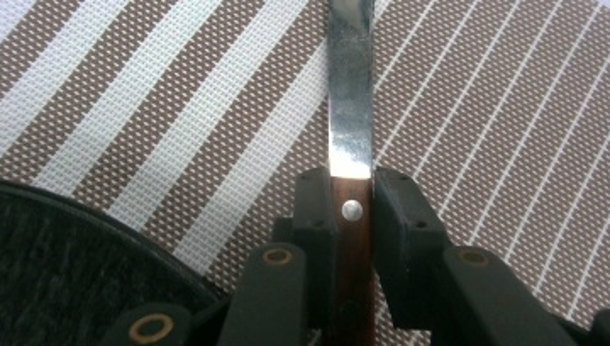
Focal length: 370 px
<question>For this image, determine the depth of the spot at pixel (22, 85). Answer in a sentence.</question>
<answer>The distance between the camera and the spot at pixel (22, 85) comes out to 4.4 inches.</answer>
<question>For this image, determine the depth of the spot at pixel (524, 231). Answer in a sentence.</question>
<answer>The distance between the camera and the spot at pixel (524, 231) comes out to 4.6 inches.</answer>
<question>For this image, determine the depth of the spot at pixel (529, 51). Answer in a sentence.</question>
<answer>The distance between the camera and the spot at pixel (529, 51) comes out to 5.0 inches.</answer>
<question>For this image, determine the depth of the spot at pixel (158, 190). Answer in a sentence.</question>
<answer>The distance between the camera and the spot at pixel (158, 190) comes out to 4.3 inches.</answer>
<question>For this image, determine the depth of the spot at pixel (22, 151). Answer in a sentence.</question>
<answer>The distance between the camera and the spot at pixel (22, 151) comes out to 4.3 inches.</answer>
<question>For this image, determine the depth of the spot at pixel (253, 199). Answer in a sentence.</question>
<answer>The distance between the camera and the spot at pixel (253, 199) comes out to 4.4 inches.</answer>
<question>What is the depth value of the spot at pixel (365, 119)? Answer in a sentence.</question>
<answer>Seen from the camera, the spot at pixel (365, 119) lies at a depth of 3.8 inches.</answer>
